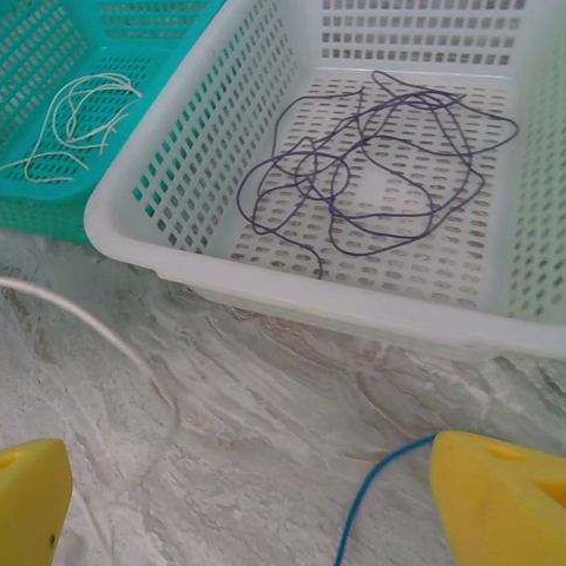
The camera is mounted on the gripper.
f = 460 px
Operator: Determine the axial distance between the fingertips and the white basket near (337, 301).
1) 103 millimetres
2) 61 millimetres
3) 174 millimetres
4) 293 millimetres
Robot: 1) 103 millimetres
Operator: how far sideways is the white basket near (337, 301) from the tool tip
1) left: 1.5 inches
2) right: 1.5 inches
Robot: 2) right: 1.5 inches
